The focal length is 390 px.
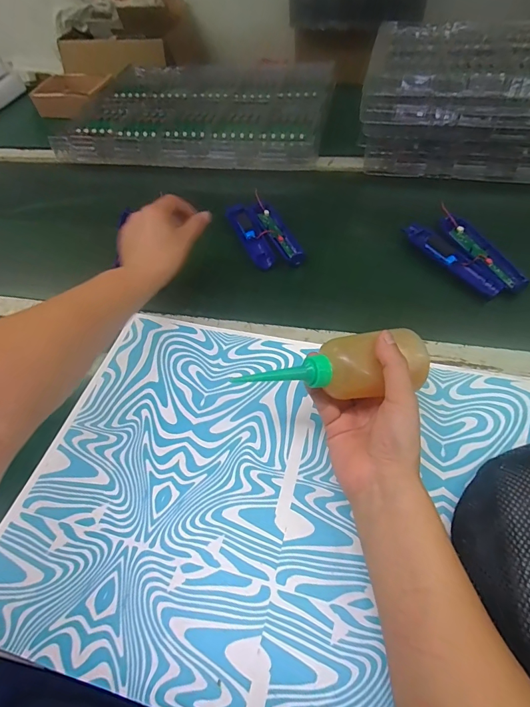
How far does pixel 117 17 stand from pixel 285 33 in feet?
2.75

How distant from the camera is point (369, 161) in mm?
703

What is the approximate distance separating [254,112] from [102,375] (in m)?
0.70

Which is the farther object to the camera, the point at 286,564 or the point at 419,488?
the point at 286,564

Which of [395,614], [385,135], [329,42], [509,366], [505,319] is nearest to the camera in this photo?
[395,614]

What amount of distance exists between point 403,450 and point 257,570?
17.0 centimetres

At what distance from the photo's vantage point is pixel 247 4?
183.7cm

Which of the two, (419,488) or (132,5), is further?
(132,5)

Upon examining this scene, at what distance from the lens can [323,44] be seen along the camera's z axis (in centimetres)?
165.9

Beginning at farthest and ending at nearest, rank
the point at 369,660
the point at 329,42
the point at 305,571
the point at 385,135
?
the point at 329,42
the point at 385,135
the point at 305,571
the point at 369,660

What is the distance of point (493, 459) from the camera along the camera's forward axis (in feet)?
1.25

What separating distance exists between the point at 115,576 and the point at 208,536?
0.291 ft

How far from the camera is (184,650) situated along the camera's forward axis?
315 millimetres

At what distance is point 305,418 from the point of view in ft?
1.42

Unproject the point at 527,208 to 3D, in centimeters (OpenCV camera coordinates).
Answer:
(63.1, -35.0, 92.7)

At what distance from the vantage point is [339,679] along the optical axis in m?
0.29

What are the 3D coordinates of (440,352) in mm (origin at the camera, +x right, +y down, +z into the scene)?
(214, -1, 470)

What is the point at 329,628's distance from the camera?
0.32m

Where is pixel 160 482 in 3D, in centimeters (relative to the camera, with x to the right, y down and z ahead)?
(-10.9, 13.4, 40.0)

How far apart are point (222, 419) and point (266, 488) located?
0.09 metres

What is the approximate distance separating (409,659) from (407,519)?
0.282 ft

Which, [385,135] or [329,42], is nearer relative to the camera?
[385,135]

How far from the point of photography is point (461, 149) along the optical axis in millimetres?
654
